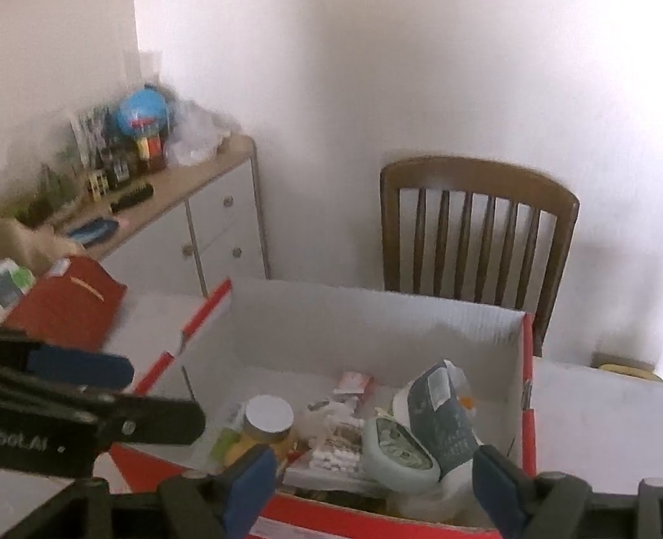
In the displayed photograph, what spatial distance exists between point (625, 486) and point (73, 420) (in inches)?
15.87

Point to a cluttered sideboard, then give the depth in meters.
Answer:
(208,214), 1.023 meters

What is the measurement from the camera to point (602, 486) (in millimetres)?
320

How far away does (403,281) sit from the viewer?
1.199 meters

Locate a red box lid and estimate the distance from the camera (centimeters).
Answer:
(67, 303), 53.5 centimeters

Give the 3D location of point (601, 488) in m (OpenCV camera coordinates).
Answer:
(0.224, 0.177, 0.317)

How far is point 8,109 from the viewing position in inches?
31.29

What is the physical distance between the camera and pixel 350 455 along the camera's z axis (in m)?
0.292

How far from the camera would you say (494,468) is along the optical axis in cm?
10.4

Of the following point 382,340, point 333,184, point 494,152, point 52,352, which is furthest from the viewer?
point 333,184

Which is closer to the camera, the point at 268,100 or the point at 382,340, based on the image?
the point at 382,340

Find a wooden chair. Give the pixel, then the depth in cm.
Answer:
(484,179), 100.2 cm

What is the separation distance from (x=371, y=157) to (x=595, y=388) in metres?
0.807

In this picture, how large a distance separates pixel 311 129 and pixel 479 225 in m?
0.461

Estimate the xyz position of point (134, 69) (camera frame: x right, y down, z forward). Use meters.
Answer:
(-0.542, -0.560, 1.144)

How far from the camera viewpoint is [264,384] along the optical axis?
46.3 centimetres

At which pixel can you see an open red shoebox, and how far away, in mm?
(386,536), 224 mm

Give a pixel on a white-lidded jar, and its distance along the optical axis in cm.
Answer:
[268,418], 34.7 cm

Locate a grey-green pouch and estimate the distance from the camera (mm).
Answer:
[440, 418], 296 mm

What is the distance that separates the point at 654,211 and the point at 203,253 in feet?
3.375

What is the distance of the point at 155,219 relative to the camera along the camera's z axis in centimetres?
85.5

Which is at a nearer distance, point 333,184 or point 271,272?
point 333,184

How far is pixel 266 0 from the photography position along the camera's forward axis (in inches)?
39.20
